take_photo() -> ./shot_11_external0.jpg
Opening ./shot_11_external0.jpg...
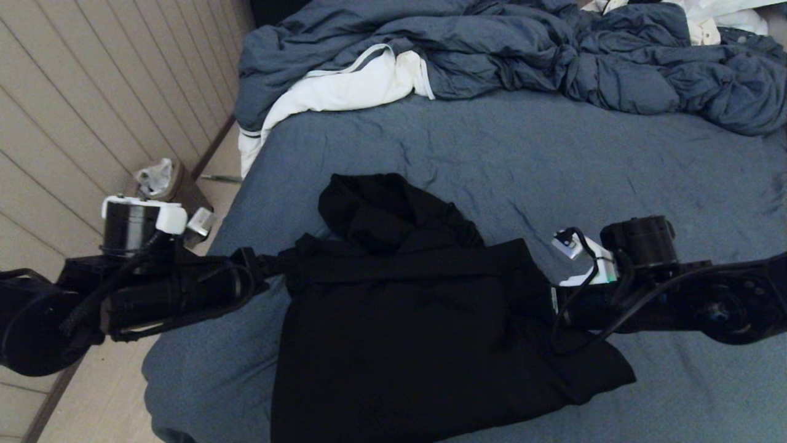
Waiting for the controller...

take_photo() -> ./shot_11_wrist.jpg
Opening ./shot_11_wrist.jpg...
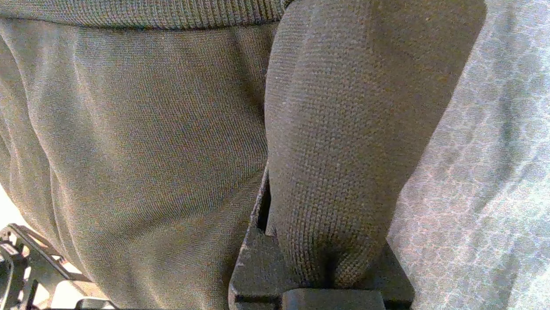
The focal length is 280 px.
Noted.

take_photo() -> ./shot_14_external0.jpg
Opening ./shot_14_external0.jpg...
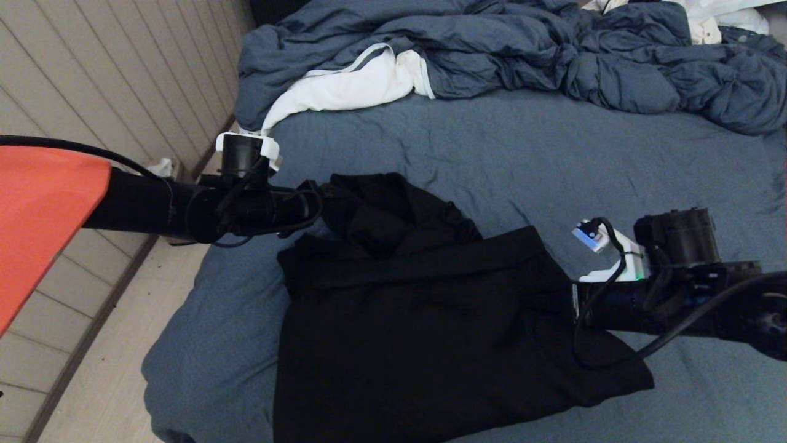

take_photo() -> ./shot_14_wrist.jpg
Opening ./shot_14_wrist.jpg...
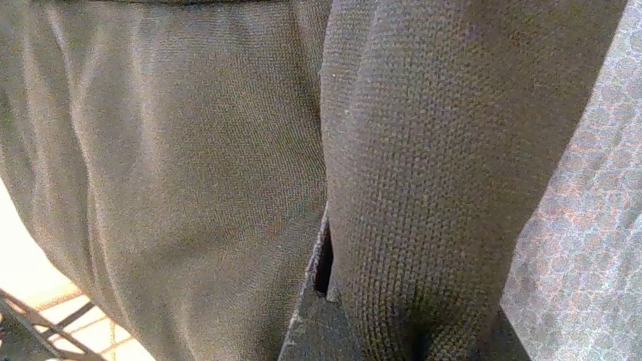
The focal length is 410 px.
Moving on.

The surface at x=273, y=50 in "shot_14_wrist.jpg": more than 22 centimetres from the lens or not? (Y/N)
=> N.
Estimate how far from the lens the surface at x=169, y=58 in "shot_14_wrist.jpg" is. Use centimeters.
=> 16.2
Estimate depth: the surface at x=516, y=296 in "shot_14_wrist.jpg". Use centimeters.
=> 15.6
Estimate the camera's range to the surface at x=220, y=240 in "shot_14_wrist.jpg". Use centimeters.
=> 15.7
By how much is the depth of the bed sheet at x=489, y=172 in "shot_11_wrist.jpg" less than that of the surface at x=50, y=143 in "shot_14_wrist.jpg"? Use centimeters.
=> 12.6
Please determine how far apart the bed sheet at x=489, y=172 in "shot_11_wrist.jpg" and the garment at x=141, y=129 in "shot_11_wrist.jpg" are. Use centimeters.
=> 14.6
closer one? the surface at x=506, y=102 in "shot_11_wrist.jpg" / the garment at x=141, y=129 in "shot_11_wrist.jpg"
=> surface at x=506, y=102 in "shot_11_wrist.jpg"
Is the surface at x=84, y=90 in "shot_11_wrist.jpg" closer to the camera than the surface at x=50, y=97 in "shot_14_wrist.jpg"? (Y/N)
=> Y.
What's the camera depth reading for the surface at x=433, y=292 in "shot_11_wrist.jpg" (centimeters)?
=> 13.0
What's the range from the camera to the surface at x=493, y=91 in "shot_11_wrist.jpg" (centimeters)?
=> 9.8
